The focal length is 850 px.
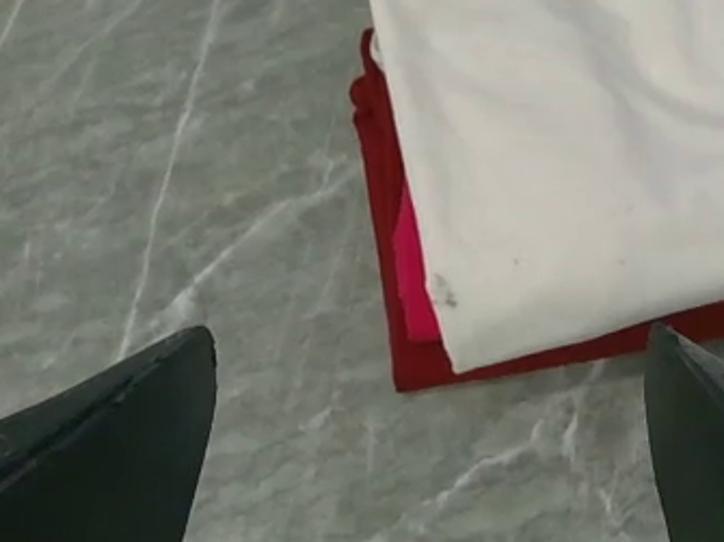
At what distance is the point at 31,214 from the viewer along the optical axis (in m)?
0.518

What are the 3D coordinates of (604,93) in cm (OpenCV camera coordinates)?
(11.2, -8.2, 38.3)

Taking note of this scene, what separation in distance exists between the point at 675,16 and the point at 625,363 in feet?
0.573

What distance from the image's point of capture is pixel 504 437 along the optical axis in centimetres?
39.9

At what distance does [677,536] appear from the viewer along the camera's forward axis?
0.406 feet

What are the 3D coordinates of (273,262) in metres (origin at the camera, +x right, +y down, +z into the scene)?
(-0.047, -0.005, 0.468)

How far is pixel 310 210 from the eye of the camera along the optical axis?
0.477 meters

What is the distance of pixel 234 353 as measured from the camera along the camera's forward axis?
0.450 metres

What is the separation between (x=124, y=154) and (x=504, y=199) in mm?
258

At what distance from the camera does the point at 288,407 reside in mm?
431

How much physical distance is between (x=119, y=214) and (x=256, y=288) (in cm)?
10.1

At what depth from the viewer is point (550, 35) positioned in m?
0.409

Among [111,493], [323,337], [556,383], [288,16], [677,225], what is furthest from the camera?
[288,16]

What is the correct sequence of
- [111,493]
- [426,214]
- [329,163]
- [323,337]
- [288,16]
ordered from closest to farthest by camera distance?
[111,493] → [426,214] → [323,337] → [329,163] → [288,16]

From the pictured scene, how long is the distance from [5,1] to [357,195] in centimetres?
30.9

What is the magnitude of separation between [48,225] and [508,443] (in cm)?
29.4

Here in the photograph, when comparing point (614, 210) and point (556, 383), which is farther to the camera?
point (556, 383)

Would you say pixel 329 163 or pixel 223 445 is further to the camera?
pixel 329 163

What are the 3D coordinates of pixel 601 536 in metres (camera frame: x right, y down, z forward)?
(0.106, 0.118, 0.371)

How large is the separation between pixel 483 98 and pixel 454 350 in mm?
121

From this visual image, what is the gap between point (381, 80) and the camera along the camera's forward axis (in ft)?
1.546

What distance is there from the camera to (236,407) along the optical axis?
1.434ft

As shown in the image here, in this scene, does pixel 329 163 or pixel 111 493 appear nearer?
pixel 111 493
